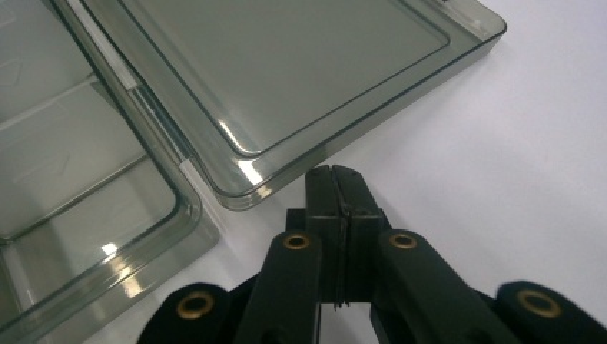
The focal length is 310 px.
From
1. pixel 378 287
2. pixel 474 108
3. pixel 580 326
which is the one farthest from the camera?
pixel 474 108

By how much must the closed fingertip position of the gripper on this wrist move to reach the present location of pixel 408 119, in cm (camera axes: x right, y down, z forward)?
(3.5, -2.8, 1.6)

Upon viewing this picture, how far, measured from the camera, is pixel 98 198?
0.386 ft

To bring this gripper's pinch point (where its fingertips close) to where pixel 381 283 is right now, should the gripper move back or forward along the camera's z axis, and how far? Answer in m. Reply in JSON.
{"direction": "back", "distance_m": 0.041}

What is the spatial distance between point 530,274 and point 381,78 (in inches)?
3.65

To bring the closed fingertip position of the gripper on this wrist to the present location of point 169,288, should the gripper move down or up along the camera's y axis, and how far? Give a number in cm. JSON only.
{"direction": "down", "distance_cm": 3.3}

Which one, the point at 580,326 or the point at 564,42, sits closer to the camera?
the point at 580,326

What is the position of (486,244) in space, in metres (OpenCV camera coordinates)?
(0.064, 0.025, 0.108)

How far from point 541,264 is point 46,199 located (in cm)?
17.8

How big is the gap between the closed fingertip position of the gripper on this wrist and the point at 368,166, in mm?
21

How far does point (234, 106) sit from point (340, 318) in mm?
90

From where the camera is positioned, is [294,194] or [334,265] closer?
[334,265]

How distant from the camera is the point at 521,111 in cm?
12.8

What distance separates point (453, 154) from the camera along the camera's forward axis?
0.122 meters

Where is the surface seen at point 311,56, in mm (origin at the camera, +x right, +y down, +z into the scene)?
(4, -53, 143)

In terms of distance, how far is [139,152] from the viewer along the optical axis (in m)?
0.122

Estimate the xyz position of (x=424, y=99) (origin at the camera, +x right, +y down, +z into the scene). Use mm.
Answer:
(52, -31, 132)

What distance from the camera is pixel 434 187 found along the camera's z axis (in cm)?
11.7

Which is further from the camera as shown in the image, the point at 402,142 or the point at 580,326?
the point at 402,142

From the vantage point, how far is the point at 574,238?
0.354 feet

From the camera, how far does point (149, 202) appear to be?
11.6 centimetres

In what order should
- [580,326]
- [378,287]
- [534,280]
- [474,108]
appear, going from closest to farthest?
[580,326]
[378,287]
[534,280]
[474,108]

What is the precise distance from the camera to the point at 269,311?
0.163 ft

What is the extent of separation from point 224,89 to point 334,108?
0.156 ft

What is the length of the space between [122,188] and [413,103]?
122mm

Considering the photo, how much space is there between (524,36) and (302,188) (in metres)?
0.127

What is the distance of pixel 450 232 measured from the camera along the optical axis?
0.110 metres
